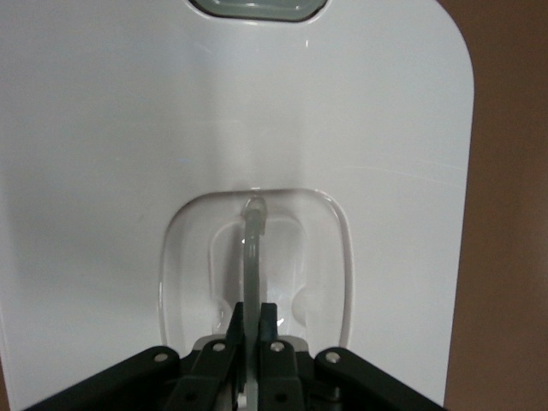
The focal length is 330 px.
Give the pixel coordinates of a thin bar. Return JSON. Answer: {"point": [253, 310]}
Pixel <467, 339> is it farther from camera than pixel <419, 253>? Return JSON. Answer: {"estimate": true}
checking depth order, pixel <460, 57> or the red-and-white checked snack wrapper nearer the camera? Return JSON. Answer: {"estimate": null}
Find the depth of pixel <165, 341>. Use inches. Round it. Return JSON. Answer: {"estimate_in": 6}
